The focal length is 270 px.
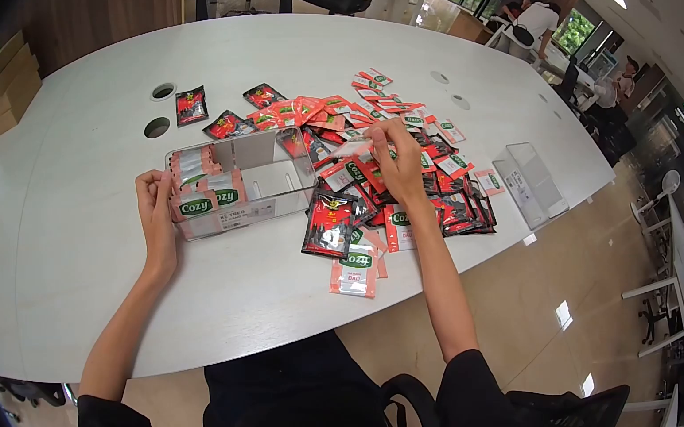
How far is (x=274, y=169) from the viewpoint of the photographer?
1.451 ft

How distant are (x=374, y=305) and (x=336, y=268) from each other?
0.252 ft

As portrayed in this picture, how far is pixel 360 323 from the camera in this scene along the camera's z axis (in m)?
1.039

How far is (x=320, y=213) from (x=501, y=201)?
0.410m

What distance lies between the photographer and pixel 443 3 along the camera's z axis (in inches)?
297.68

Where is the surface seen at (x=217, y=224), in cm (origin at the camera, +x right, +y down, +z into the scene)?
(-17.1, 1.5, 34.4)

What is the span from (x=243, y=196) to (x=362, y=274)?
199 mm

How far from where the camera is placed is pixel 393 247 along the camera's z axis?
428 millimetres

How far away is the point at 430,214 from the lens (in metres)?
0.394

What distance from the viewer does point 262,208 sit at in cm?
36.3

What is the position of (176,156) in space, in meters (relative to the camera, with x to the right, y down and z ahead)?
(-0.237, -0.080, 0.329)

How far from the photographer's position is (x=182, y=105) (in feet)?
1.498

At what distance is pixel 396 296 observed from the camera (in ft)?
1.268

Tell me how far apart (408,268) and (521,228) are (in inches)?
12.60

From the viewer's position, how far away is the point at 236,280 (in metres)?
0.345

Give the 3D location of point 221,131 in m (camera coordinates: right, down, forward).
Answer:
(-0.218, -0.144, 0.441)
